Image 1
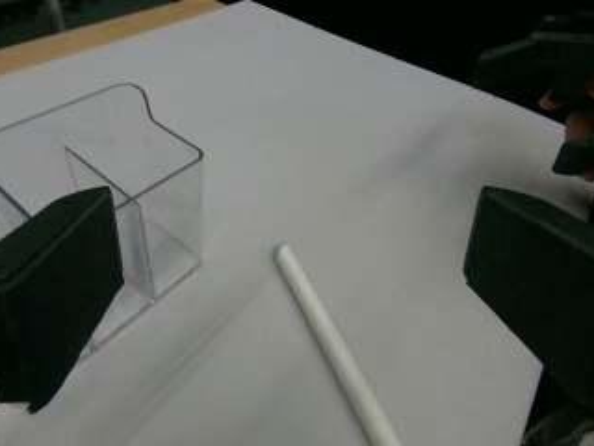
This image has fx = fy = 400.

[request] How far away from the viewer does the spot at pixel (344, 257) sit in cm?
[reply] From the lens, the spot at pixel (344, 257) is about 27.8 cm away.
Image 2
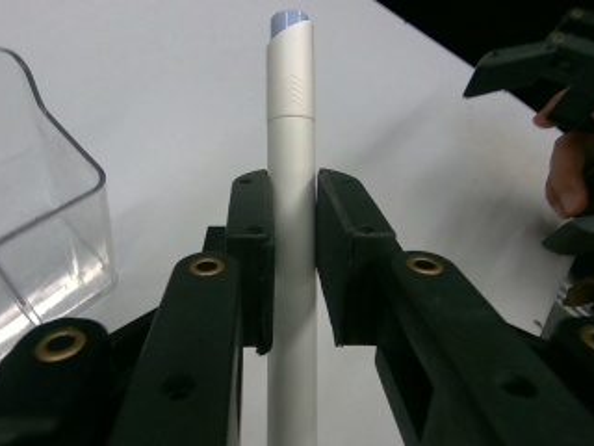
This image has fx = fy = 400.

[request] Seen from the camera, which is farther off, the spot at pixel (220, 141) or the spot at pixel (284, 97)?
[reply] Given the spot at pixel (220, 141) and the spot at pixel (284, 97), the farther one from the lens is the spot at pixel (220, 141).
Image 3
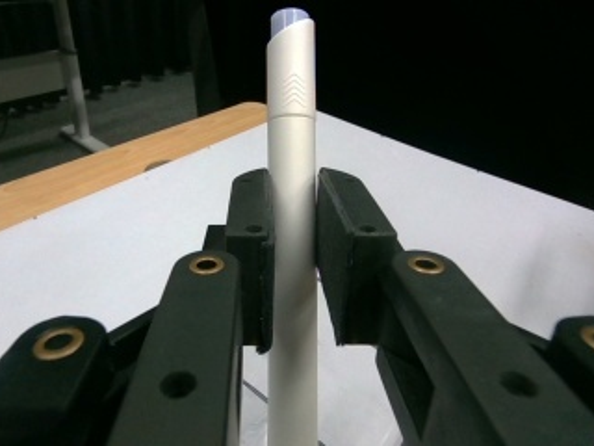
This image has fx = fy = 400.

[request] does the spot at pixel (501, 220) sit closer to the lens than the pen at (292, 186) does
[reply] No
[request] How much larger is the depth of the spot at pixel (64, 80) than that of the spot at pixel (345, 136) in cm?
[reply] The distance from the camera to the spot at pixel (64, 80) exceeds that to the spot at pixel (345, 136) by 101.6 cm.
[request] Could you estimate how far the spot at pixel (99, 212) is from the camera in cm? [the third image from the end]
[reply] Relative to the camera, the spot at pixel (99, 212) sits at a depth of 8.2 cm.
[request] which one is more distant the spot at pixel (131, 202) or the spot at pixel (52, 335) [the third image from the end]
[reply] Between the spot at pixel (131, 202) and the spot at pixel (52, 335), the more distant from the lens is the spot at pixel (131, 202).
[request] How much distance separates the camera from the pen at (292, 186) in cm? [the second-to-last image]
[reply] The camera is separated from the pen at (292, 186) by 9.5 cm.
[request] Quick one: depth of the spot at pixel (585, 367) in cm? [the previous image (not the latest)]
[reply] Relative to the camera, the spot at pixel (585, 367) sits at a depth of 5.6 cm.
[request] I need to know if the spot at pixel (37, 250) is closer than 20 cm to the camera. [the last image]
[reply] No
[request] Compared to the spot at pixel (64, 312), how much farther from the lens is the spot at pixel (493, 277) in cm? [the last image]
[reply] The depth of the spot at pixel (493, 277) exceeds that of the spot at pixel (64, 312) by 9.5 cm.
